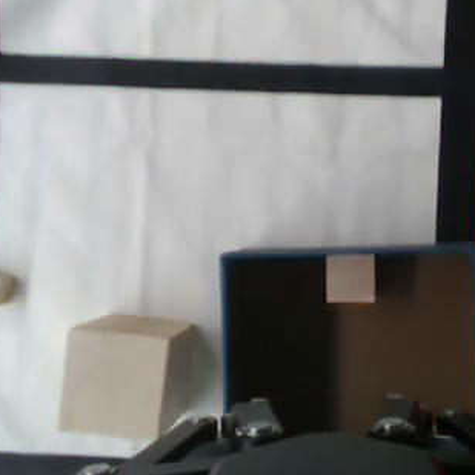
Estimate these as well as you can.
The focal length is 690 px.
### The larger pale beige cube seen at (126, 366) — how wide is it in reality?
Around 7.3cm, I'd say.

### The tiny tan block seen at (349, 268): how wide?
Close to 2.9cm.

